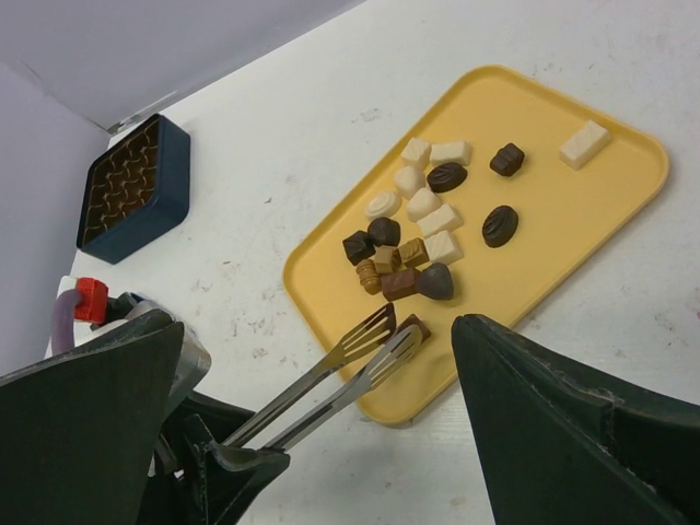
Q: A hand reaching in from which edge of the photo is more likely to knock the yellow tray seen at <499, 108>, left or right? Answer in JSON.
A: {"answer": "right"}
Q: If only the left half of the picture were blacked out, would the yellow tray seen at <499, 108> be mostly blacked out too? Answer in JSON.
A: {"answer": "no"}
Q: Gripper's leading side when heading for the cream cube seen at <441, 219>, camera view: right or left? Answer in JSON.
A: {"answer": "right"}
